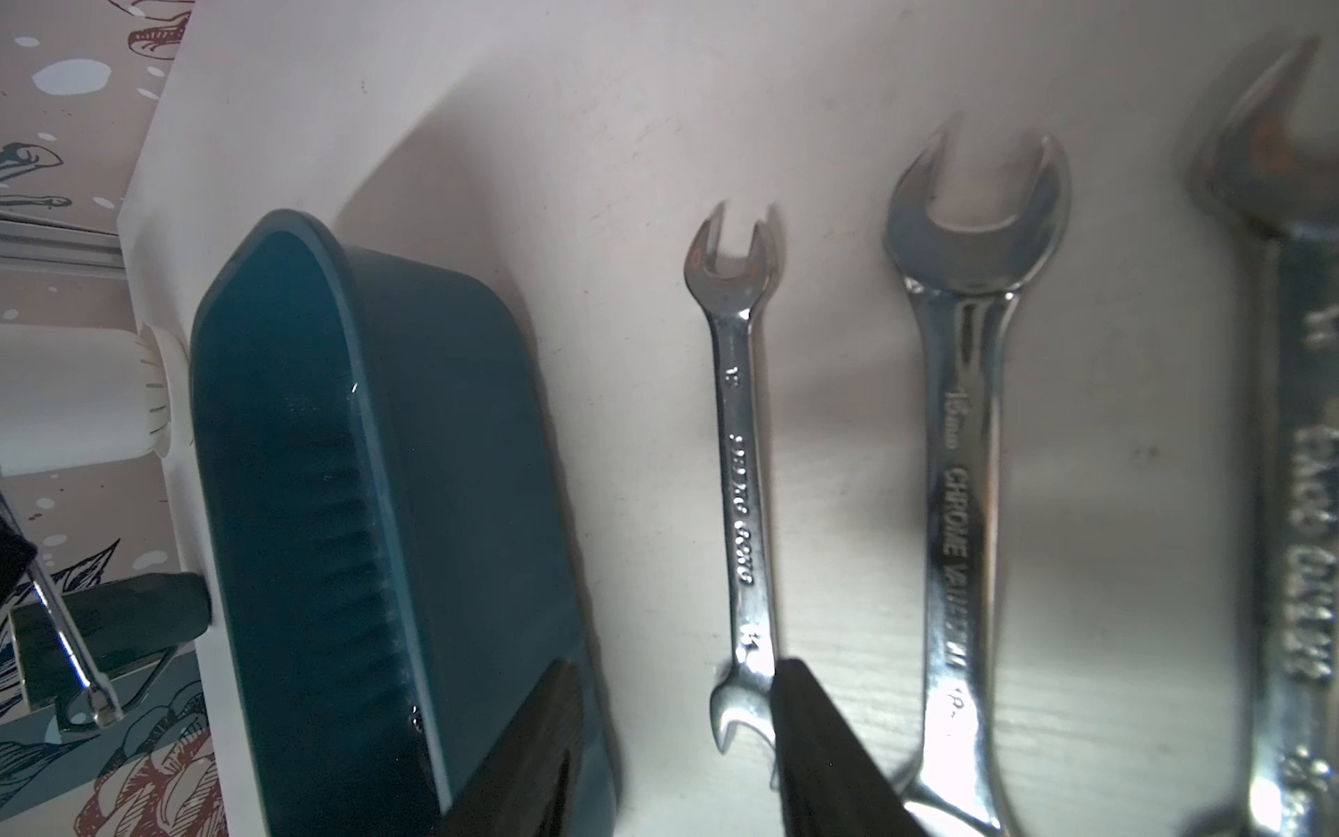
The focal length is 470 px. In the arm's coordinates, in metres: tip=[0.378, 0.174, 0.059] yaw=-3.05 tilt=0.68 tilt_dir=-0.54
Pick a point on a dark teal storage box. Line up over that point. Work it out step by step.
Dark teal storage box: pixel (411, 434)
Where the gripper would land: (756, 599)
Error right in the picture ≈ -0.074 m
Error up in the picture ≈ 0.043 m
Picture right, in the arm's axes = (cos(yaw), sin(yaw)) = (cos(-3.05), sin(-3.05)) = (-0.996, -0.091)
Picture up, in the arm's axes = (-sin(yaw), cos(yaw)) = (0.091, -0.996)
Move = error right × picture right + error up × picture up = -0.074 × (-0.996, -0.091) + 0.043 × (0.091, -0.996) = (0.078, -0.036) m
New position = tip + move = (0.378, 0.174) + (0.078, -0.036) = (0.456, 0.138) m
Distance to move = √(0.078² + (-0.036)²) = 0.086 m
Lined up before the move (within 0.02 m)? 0.086 ≥ 0.02, so no
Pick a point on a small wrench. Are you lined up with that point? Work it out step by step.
Small wrench: pixel (727, 298)
Where the gripper would land: (756, 599)
Error right in the picture ≈ -0.010 m
Error up in the picture ≈ 0.078 m
Picture right, in the arm's axes = (cos(yaw), sin(yaw)) = (cos(-3.05), sin(-3.05)) = (-0.996, -0.091)
Picture up, in the arm's axes = (-sin(yaw), cos(yaw)) = (0.091, -0.996)
Move = error right × picture right + error up × picture up = -0.010 × (-0.996, -0.091) + 0.078 × (0.091, -0.996) = (0.017, -0.077) m
New position = tip + move = (0.378, 0.174) + (0.017, -0.077) = (0.395, 0.097) m
Distance to move = √(0.017² + (-0.077)²) = 0.079 m
Lined up (within 0.02 m)? 0.079 ≥ 0.02, so no
